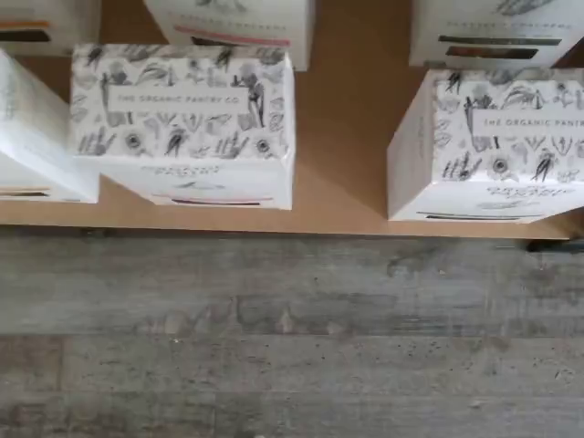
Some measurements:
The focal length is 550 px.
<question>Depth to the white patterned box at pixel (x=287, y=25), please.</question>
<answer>The depth is 0.406 m.</answer>
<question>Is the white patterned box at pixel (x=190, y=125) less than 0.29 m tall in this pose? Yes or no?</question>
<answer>yes</answer>
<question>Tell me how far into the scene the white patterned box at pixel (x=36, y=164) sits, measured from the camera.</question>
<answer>It's 0.367 m away.</answer>
